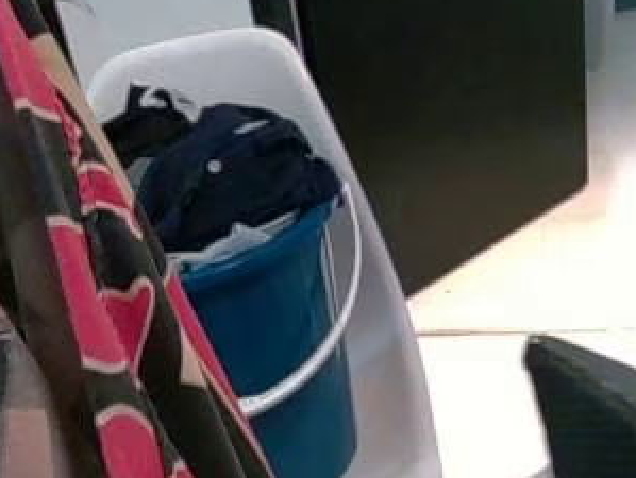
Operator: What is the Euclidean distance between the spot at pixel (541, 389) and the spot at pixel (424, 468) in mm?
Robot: About 699 millimetres
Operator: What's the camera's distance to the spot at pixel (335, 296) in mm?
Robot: About 772 millimetres
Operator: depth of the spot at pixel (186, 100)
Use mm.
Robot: About 823 millimetres
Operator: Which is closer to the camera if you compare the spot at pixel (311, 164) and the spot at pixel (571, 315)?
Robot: The spot at pixel (311, 164)
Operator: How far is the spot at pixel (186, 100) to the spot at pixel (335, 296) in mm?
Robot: About 239 millimetres
